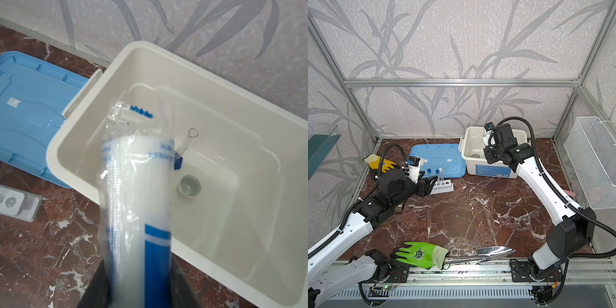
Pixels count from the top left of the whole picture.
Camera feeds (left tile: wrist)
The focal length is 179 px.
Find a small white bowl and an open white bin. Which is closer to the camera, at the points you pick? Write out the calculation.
Small white bowl: at (189, 186), depth ≈ 37.7 cm
Open white bin: at (163, 53), depth ≈ 27.6 cm
Compare the depths: 27.6 < 37.7
Closer to the camera: open white bin
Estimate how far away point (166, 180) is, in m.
0.08
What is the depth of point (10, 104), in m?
0.42
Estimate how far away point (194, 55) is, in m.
0.40
